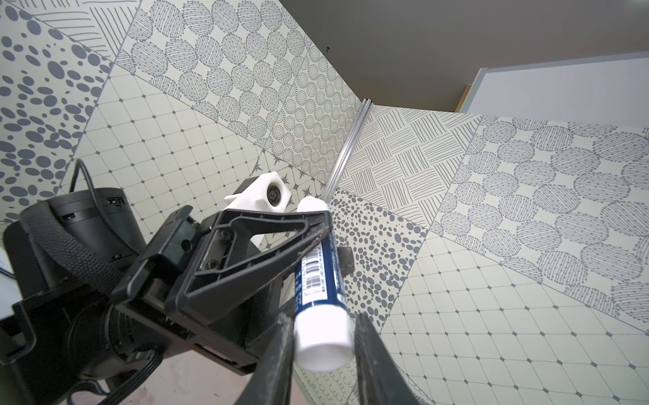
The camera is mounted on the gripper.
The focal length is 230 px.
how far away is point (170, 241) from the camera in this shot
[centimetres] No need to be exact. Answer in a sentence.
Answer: Looking through the camera, point (170, 241) is about 12 centimetres away.
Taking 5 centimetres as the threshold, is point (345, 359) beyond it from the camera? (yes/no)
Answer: yes
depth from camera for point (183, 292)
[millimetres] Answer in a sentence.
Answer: The z-distance from the camera to point (183, 292) is 107 millimetres.
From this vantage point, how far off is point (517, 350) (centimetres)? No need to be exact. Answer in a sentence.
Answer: Seen from the camera, point (517, 350) lies at a depth of 46 centimetres.
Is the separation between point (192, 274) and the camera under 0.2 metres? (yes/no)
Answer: yes
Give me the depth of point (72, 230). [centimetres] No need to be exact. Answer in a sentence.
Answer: From the viewpoint of this photo, point (72, 230) is 14 centimetres away.
